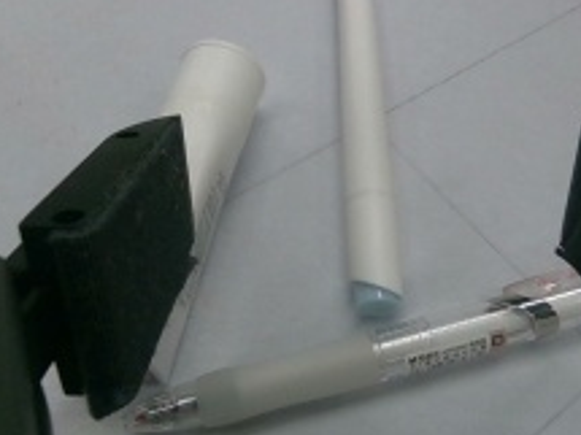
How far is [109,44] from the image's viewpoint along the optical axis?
7.81 inches

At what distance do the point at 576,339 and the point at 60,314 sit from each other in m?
0.114

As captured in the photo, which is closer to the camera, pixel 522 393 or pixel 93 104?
pixel 522 393

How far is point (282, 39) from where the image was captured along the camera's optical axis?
0.197 m

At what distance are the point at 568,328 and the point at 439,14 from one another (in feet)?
0.386

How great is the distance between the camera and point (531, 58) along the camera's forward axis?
18.7 cm

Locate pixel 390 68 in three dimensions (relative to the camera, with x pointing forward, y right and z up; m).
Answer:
(0.187, 0.033, 0.048)

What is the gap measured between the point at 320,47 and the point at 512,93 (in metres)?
0.064

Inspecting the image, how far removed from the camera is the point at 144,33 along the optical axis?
0.658 feet

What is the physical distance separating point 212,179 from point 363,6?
9.0 cm

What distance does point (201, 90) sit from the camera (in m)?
0.153

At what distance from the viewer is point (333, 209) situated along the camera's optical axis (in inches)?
6.27

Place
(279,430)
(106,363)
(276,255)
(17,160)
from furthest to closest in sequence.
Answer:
(17,160) → (276,255) → (279,430) → (106,363)

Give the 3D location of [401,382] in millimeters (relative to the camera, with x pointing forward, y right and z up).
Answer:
(132, 25, -38)

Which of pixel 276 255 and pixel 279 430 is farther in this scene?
pixel 276 255

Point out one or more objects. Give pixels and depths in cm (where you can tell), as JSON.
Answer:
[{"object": "slim white pen", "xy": [368, 133], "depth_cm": 16.4}, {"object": "thicker white marker", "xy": [214, 125], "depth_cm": 15.0}, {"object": "clear gel pen", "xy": [376, 363]}]

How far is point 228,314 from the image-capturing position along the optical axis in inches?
5.68

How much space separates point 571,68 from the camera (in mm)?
184
